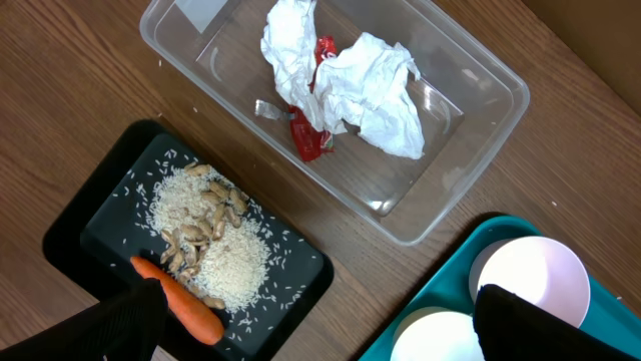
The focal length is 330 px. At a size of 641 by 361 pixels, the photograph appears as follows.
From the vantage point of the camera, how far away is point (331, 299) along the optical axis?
0.386 metres

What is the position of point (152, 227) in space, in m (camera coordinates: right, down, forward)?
(-0.195, 0.053, 0.374)

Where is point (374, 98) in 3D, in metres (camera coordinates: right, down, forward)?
(0.057, -0.091, 0.359)

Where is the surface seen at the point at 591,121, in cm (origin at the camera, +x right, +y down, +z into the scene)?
(32.6, -7.2, 38.9)

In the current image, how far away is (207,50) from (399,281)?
0.351 m

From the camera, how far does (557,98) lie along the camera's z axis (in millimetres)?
388

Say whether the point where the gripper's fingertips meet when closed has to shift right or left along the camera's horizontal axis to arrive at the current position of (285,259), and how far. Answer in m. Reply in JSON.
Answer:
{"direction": "left", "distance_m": 0.041}

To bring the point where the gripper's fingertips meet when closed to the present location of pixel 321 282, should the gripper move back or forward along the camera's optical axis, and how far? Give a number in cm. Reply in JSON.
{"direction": "forward", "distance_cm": 27.7}

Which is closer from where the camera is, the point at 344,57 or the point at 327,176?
the point at 344,57

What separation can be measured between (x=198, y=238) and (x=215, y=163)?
88 mm

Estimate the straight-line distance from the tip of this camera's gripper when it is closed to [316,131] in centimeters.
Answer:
26.4

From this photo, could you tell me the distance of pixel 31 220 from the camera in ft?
1.233

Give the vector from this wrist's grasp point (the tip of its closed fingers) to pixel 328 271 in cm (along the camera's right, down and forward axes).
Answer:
(0.8, 6.7, 27.0)

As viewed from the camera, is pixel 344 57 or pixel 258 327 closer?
pixel 344 57

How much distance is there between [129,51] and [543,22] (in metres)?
0.491

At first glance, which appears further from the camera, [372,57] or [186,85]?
[186,85]

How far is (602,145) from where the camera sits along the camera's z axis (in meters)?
0.389

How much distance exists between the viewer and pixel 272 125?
1.230ft

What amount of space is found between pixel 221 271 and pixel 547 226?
1.280ft

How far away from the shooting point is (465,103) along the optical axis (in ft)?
1.198

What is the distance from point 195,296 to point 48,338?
13.68 inches

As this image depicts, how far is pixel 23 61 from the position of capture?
0.374 m

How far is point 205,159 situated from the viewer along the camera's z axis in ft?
1.244

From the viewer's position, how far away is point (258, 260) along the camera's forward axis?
0.378m

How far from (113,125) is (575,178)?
1.814 ft
